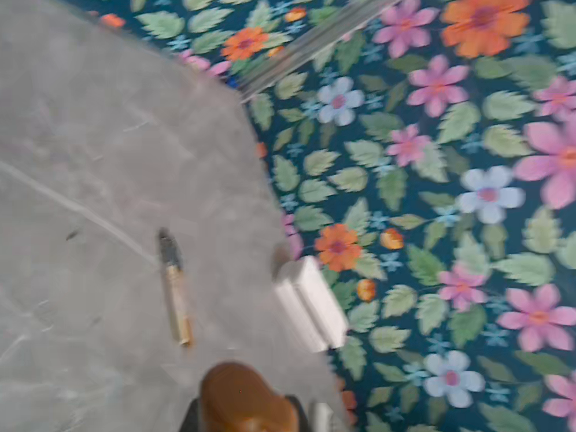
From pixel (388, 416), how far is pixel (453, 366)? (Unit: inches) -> 6.0
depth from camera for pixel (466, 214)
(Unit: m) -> 0.686
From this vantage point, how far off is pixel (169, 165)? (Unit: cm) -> 50.5
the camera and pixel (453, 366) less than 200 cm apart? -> Yes
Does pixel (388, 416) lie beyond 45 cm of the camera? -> Yes
